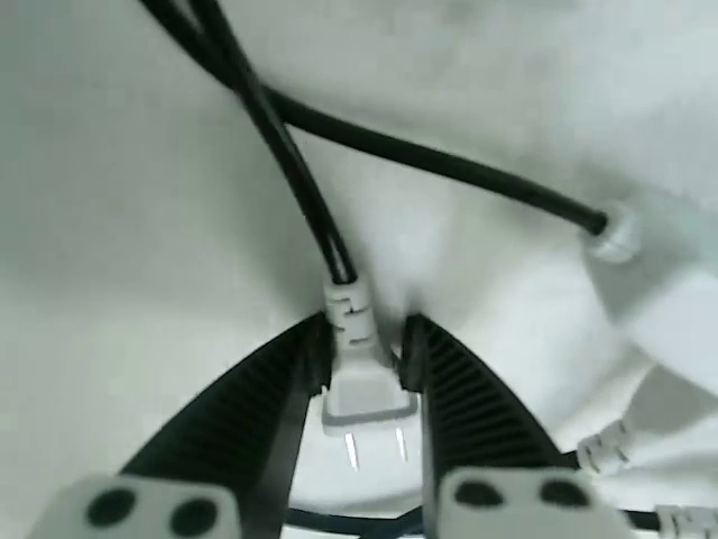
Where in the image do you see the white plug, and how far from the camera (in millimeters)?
(361,386), 125 millimeters

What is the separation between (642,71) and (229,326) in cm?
10.4

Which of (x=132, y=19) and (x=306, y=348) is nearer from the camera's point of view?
(x=132, y=19)

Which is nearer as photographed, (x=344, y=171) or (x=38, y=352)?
(x=344, y=171)

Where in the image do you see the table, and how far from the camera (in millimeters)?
(112,247), 118 millimeters

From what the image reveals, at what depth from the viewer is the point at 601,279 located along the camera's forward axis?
0.351ft

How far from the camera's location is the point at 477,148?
101 millimetres

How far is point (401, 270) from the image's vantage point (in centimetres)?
11.8

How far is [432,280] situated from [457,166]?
2.9cm

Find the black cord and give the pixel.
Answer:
[295,179]

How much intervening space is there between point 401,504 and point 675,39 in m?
0.149

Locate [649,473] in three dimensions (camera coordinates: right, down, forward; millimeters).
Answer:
(84, 60, 145)

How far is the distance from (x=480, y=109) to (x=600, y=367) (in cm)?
7.6

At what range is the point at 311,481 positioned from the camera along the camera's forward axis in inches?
6.45

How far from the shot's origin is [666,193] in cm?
10.4

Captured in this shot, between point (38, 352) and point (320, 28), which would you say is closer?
point (320, 28)

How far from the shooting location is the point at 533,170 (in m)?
0.103

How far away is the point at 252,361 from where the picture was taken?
10.8cm

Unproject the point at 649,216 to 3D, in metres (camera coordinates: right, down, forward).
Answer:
(0.058, -0.009, 0.101)

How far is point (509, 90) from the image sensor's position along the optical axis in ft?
0.312
